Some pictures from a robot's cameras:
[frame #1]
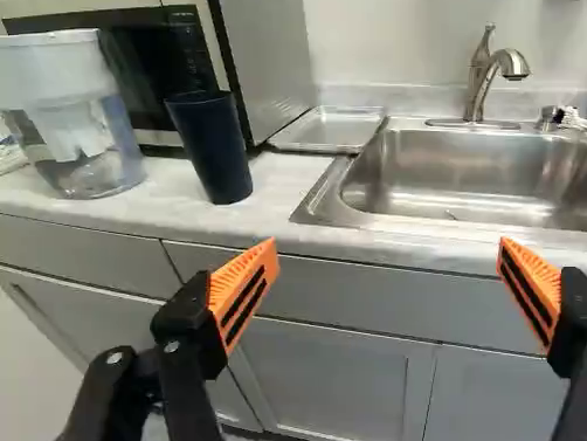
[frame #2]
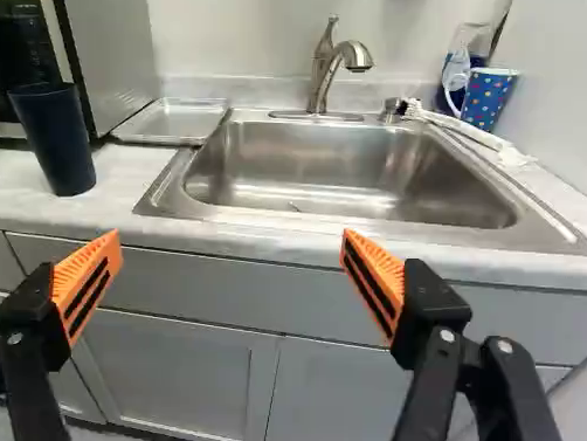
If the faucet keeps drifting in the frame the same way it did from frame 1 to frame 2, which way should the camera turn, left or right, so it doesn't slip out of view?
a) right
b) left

b) left

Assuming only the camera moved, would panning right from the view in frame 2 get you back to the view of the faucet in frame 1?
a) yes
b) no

b) no

